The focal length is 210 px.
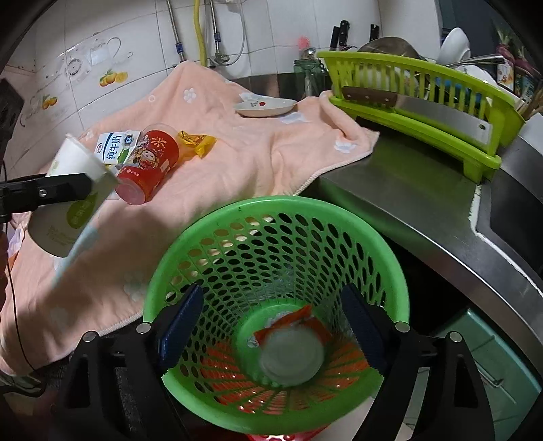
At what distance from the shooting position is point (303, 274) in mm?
348

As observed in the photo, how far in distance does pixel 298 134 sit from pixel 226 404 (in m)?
0.401

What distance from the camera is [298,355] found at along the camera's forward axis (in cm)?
31.4

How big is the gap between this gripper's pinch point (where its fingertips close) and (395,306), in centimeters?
11.9

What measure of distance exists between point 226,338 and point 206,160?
31.4cm

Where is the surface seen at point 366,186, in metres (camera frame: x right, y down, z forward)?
(0.119, -0.055, 0.236)

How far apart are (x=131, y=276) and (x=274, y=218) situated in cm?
21.9

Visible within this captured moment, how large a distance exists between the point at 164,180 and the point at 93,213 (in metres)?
0.184

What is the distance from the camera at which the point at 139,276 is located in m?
0.238

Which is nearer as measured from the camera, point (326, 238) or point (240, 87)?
point (326, 238)

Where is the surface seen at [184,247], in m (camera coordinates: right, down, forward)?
(-0.108, 0.021, 0.245)

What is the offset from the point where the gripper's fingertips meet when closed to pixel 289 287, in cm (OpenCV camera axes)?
(3.4, 7.2, 25.5)

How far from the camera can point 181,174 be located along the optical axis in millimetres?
297

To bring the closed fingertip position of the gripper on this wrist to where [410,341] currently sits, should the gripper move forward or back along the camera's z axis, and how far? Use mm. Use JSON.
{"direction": "back", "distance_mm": 71}

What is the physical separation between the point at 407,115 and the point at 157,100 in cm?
66.2

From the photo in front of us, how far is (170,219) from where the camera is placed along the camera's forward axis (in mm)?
235

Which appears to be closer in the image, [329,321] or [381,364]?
[381,364]

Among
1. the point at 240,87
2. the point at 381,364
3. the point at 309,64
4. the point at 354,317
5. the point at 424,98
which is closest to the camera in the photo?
the point at 381,364

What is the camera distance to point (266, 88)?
0.639 meters

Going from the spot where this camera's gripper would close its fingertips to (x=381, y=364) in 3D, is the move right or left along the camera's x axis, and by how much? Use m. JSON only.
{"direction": "right", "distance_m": 0.041}

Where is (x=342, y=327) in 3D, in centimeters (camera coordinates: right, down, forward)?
(11.3, 15.3, 29.2)

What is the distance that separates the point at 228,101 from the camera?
546mm

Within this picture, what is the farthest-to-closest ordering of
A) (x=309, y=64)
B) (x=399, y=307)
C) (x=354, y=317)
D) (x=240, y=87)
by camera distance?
(x=240, y=87) → (x=309, y=64) → (x=399, y=307) → (x=354, y=317)

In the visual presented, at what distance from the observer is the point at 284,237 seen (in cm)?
31.5

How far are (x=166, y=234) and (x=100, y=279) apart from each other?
11.6cm

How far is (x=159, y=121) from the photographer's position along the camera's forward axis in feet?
1.654

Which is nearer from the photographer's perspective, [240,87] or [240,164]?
[240,164]
